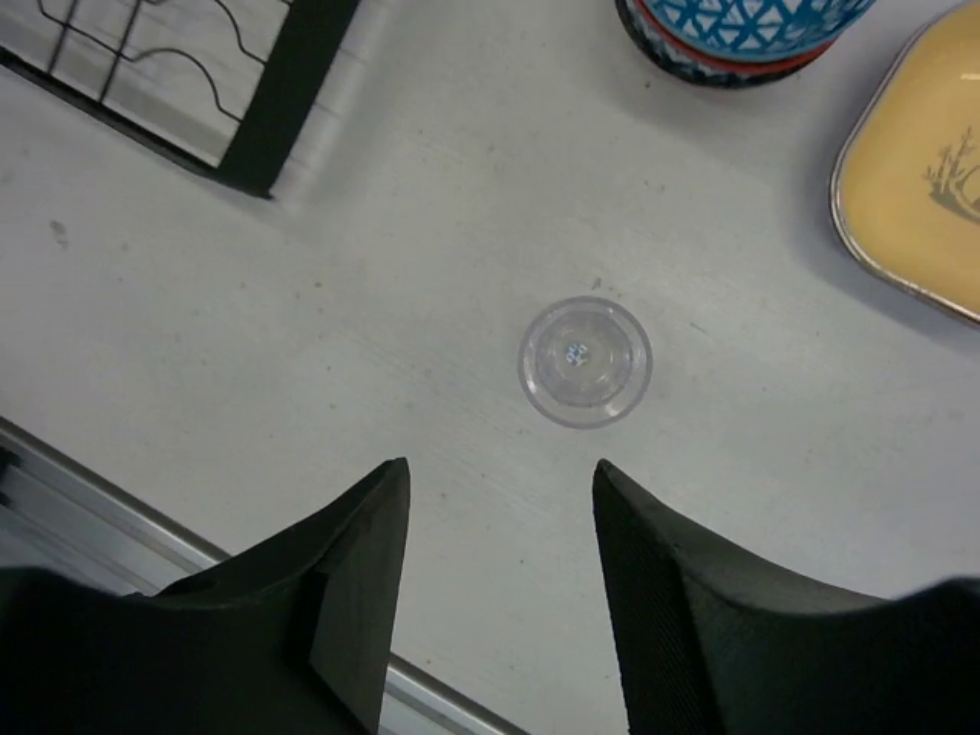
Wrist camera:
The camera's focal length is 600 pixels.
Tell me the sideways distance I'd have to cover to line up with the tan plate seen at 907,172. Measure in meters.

Right by 0.215 m

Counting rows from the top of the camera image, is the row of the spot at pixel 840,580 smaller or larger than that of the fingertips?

Larger

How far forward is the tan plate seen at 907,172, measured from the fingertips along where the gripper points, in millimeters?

202 mm

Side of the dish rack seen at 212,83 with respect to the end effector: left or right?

Left

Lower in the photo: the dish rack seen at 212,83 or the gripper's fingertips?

The gripper's fingertips

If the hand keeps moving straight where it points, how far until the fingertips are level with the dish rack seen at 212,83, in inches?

10.8 in

